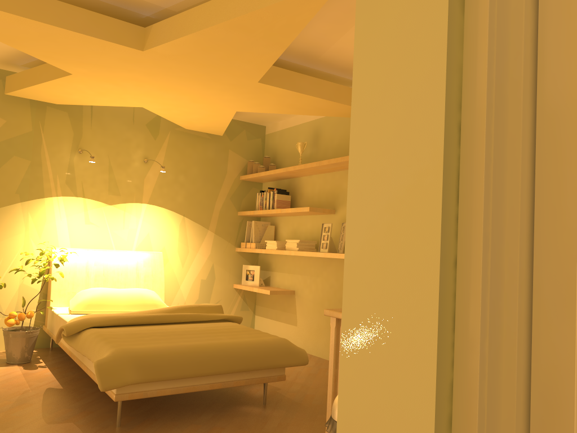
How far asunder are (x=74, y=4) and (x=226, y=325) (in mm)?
2297

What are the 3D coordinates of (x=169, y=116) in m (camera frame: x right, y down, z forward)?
(-1.10, -0.92, 4.64)

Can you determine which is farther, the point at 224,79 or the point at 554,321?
the point at 224,79

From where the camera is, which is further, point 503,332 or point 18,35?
point 18,35

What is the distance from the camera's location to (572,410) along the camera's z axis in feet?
3.54

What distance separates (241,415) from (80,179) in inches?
111

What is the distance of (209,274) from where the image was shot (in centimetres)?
535

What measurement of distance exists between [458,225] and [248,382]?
2.10 meters

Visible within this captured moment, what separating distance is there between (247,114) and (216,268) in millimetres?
1691

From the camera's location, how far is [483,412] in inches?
44.7

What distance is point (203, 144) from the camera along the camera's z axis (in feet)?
17.6

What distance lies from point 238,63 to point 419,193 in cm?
226

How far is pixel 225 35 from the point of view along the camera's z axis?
9.15 ft

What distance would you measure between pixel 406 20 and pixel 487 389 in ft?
3.09

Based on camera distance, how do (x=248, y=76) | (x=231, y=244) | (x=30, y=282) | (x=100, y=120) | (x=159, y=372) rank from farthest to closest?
(x=231, y=244) > (x=100, y=120) > (x=30, y=282) > (x=248, y=76) > (x=159, y=372)

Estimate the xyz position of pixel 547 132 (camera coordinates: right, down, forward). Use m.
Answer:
(0.61, -0.20, 1.18)

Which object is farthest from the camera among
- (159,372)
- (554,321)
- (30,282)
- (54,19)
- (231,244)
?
(231,244)

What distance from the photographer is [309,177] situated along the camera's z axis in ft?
16.5

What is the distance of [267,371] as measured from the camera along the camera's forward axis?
9.97 feet

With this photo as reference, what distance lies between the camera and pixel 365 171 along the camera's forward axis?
1.41m

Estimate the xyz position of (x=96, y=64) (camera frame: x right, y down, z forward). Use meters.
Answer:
(-1.29, -1.02, 3.36)

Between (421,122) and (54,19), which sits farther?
(54,19)

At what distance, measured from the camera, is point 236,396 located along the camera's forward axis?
331 centimetres
